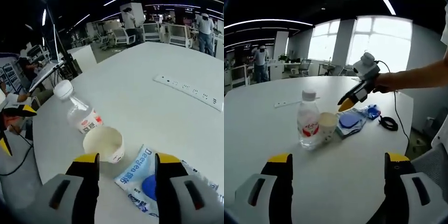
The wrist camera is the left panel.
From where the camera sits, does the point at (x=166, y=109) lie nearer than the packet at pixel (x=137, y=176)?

no

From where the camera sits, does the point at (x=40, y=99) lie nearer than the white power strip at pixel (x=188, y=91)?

no

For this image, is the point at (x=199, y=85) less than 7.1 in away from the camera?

no

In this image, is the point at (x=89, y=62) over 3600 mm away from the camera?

no

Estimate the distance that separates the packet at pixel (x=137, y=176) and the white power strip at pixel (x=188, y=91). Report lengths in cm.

Around 30.9 cm.

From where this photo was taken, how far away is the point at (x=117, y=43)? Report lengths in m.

Roughly 2.630 m from the viewpoint.

